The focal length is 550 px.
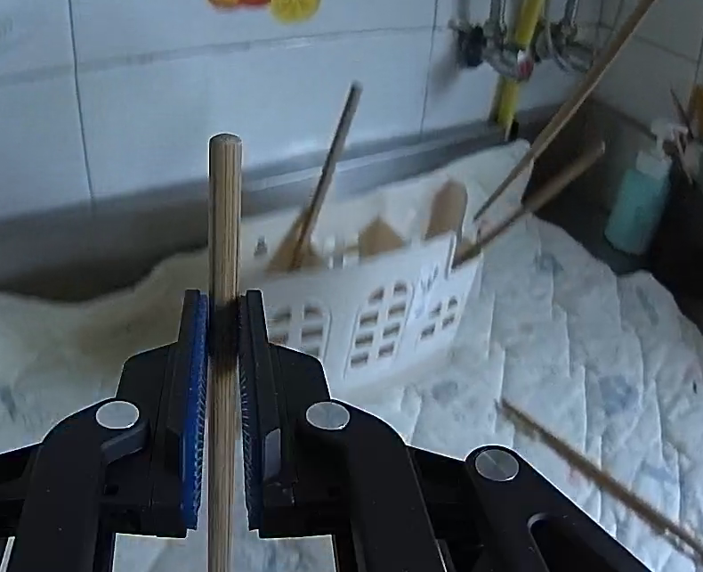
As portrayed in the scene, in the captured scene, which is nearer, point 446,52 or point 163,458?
point 163,458

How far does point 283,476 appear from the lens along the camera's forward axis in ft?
0.248

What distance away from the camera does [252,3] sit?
363 mm

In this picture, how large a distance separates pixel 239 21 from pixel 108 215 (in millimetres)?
178

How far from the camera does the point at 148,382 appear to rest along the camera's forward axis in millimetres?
91

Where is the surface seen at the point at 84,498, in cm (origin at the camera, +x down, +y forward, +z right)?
(3.0, 6.3, -3.3)

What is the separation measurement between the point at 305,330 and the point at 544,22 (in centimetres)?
44.7

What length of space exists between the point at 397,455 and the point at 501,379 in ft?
1.285

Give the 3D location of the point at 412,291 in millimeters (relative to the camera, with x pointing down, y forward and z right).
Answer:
(5, 362, 40)

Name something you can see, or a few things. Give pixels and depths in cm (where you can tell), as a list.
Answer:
- slanted chopstick (586,92)
- white slotted basket (386,306): 35.6 cm
- black utensil pot (698,230)
- teal soap bottle (637,199): 58.9 cm
- wooden chopstick (223,208): 13.0 cm

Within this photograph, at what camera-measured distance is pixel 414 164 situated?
0.529 m

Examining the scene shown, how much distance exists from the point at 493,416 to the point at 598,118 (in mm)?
465

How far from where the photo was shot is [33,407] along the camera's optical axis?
1.159 feet

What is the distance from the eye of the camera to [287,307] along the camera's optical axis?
317 millimetres

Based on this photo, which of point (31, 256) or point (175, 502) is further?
point (31, 256)

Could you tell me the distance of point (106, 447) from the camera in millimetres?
73

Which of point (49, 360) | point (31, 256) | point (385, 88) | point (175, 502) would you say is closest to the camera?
point (175, 502)

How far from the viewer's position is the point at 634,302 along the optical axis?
1.718 feet
